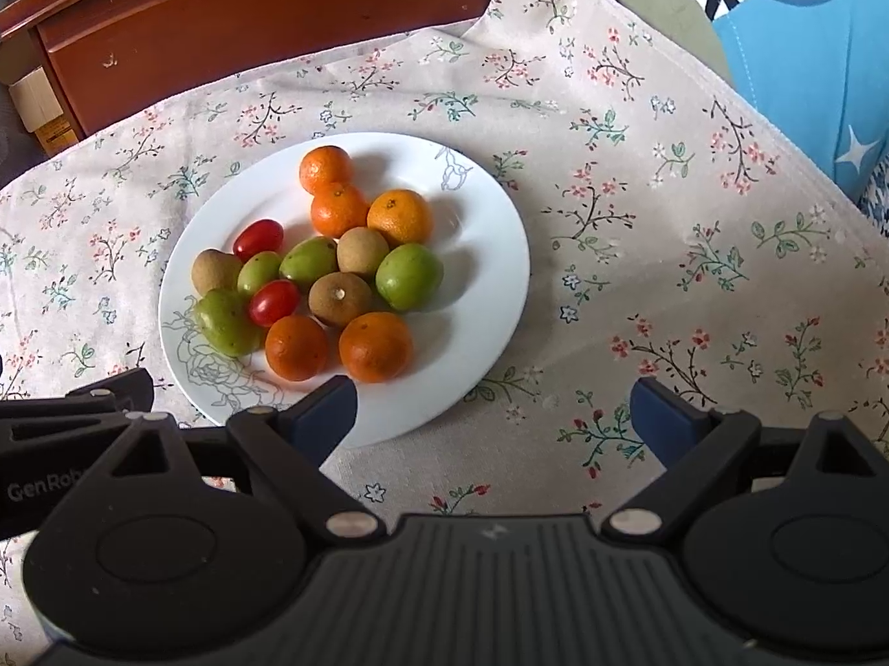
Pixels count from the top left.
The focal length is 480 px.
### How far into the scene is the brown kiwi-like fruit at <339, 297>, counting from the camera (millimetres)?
210

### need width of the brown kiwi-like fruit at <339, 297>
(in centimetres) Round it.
3

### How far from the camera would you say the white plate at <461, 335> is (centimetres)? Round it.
22

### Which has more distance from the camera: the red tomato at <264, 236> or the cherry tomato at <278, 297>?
red tomato

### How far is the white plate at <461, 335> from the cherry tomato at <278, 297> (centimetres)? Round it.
9

